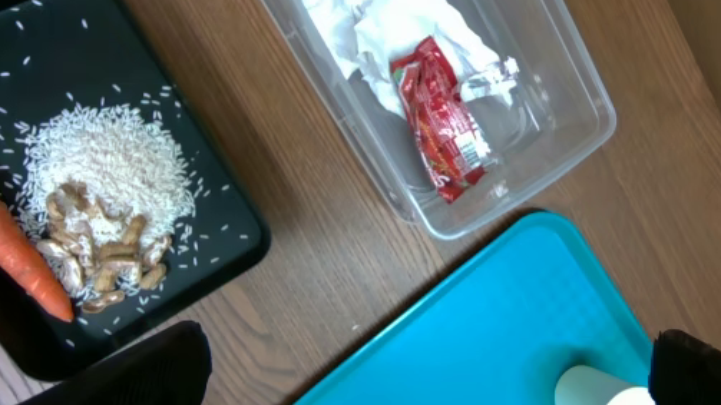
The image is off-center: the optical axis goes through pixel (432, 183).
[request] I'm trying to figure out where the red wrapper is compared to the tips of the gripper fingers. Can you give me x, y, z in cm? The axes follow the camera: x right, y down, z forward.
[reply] (1.9, -6.3, 30.2)
